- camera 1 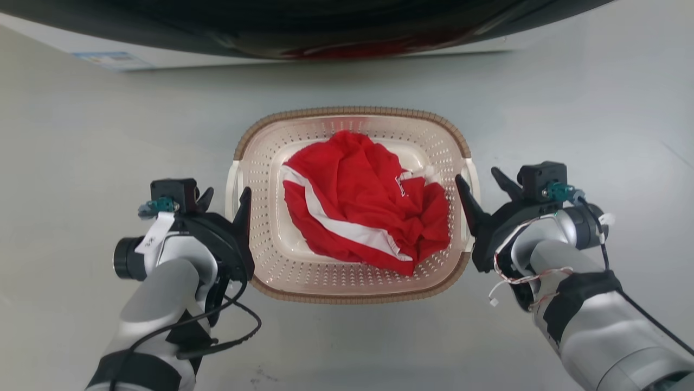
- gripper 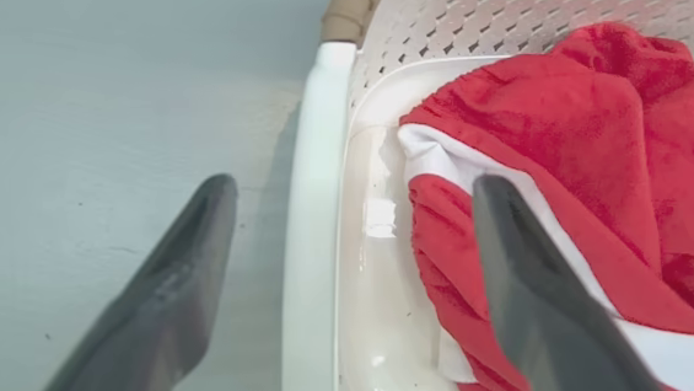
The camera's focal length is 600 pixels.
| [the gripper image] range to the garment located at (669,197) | 210 mm |
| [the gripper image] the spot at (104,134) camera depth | 278 mm |
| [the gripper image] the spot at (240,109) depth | 286 mm |
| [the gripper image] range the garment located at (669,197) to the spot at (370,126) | 113 mm |
